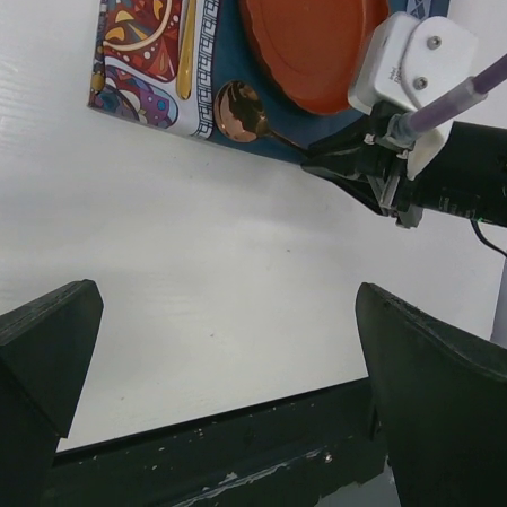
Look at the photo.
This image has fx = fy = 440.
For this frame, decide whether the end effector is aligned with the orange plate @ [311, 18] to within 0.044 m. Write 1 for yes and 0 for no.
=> 0
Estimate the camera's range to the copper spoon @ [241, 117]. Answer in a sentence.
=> In this image, the depth of the copper spoon @ [241, 117] is roughly 0.318 m.
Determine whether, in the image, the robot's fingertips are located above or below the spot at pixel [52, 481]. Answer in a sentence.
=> The robot's fingertips appear above the spot at pixel [52, 481] in the image.
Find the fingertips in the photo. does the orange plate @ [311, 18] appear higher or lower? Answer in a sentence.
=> In the photo, the orange plate @ [311, 18] appears higher than the fingertips.
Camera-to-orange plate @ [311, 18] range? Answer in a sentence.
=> The range from the camera to the orange plate @ [311, 18] is 0.374 m.
